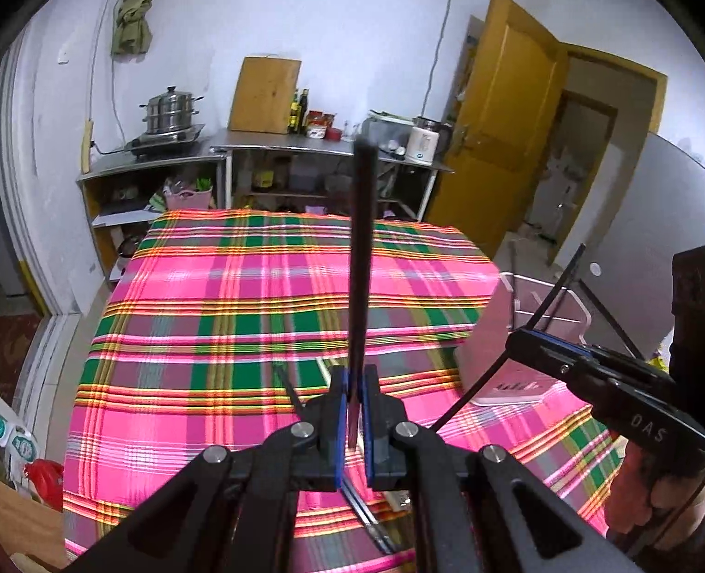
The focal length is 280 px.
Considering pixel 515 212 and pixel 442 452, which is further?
pixel 515 212

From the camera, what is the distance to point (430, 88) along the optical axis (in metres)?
1.433

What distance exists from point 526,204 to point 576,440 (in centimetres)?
343.8

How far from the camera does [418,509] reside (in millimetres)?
49

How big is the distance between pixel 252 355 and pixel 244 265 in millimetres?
179

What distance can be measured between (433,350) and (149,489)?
381 millimetres

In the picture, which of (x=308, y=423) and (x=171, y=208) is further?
(x=171, y=208)

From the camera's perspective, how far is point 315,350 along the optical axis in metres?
0.336

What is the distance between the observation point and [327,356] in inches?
13.09

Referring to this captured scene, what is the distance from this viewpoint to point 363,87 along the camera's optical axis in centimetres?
134.4

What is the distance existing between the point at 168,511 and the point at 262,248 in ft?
1.546

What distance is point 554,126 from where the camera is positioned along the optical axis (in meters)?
2.320

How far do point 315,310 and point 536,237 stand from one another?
3.810 m

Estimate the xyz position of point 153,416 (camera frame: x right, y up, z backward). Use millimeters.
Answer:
(-206, -130, -216)

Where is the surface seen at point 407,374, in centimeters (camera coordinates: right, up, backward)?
(6.8, -10.8, -33.3)

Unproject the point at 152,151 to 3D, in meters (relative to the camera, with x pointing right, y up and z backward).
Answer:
(-0.831, 0.578, -0.869)

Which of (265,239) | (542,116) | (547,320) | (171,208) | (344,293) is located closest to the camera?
(547,320)

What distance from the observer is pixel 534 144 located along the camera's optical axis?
1485 millimetres

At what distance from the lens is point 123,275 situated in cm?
35.8

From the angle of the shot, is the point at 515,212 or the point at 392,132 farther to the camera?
the point at 515,212

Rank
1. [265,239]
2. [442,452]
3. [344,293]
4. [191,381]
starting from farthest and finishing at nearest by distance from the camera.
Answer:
[265,239], [344,293], [191,381], [442,452]

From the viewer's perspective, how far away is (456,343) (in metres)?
0.396

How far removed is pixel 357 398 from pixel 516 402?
33.1 centimetres
